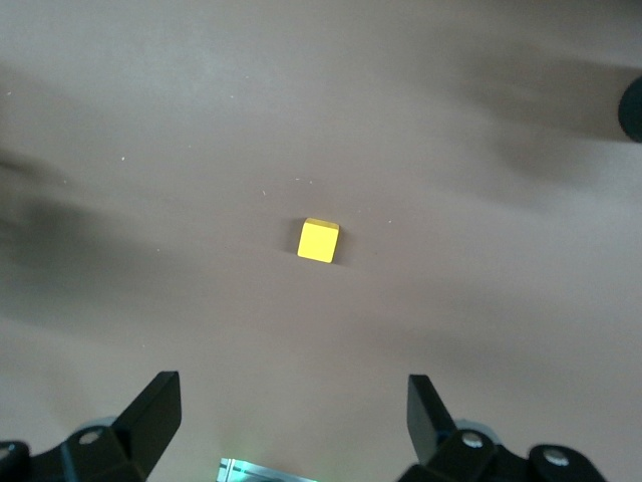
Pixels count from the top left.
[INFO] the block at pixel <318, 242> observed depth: 21 in
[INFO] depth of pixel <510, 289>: 23 in
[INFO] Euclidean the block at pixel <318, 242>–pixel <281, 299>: 5 in
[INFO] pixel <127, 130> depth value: 23 in
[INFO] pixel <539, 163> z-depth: 22 in
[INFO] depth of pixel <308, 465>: 27 in
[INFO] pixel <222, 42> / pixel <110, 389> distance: 24 in
